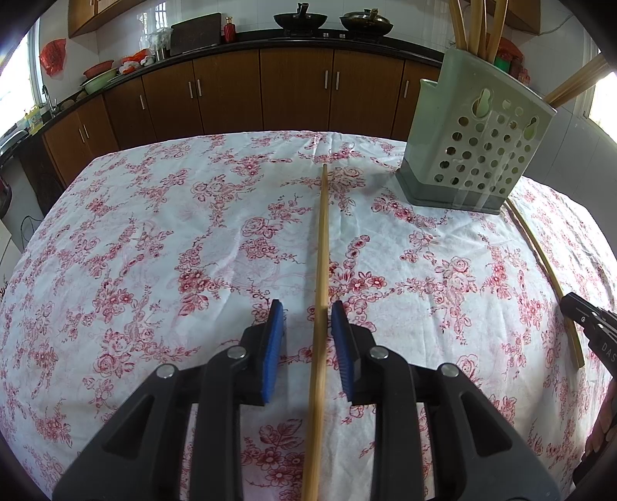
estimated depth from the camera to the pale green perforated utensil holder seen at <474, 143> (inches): 6
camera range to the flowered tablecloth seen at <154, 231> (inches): 7
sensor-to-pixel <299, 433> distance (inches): 3
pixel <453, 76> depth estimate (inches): 4
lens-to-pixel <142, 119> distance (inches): 43
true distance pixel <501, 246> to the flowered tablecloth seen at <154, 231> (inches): 12
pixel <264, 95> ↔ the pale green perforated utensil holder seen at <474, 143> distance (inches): 49
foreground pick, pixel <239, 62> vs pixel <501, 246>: pixel <501, 246>
